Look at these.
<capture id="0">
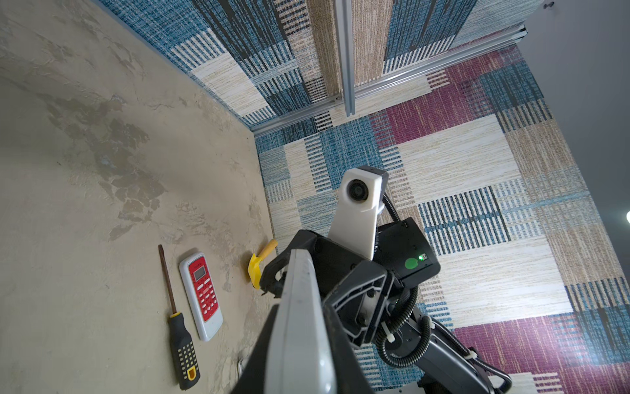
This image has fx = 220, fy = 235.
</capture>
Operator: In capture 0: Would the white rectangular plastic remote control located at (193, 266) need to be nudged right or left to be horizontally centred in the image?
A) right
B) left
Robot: A
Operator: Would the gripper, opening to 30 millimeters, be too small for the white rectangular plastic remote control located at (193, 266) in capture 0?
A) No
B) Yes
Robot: B
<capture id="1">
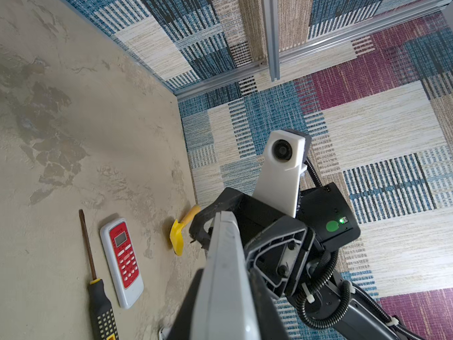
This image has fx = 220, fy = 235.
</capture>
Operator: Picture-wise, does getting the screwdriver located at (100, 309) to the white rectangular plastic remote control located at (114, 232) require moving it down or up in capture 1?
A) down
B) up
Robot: B
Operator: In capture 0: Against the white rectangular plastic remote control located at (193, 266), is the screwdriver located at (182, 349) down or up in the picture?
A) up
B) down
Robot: B
